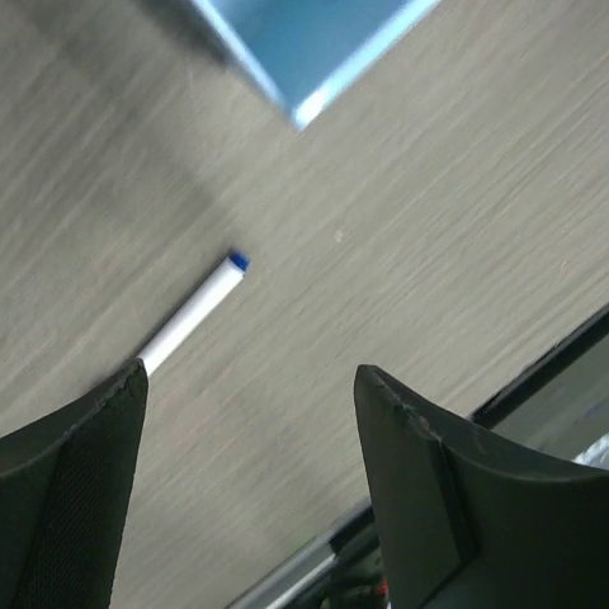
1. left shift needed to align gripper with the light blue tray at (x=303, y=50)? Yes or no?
no
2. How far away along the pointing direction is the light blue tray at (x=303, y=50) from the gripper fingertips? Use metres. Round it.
The light blue tray at (x=303, y=50): 0.05 metres.
